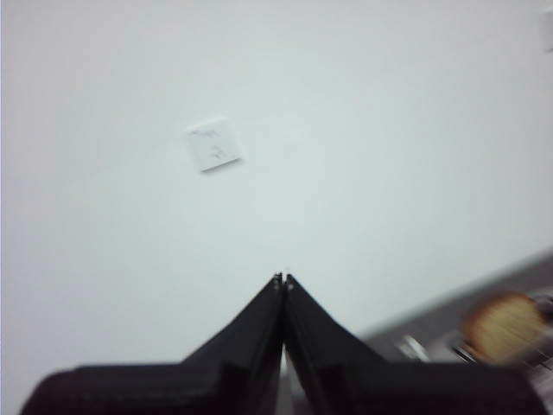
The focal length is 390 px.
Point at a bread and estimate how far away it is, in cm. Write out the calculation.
Pixel: (504, 326)
Endpoints: (468, 349), (535, 307)
Size in pixels = √((535 − 468)² + (349 − 307)²) = 79 px
Actual size ≈ 10.3 cm
Distance = focal length × actual size / size in pixels = 390 × 10.3 / 79 = 50.8 cm
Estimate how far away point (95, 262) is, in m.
0.799
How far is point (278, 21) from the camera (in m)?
0.814
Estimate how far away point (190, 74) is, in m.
0.794
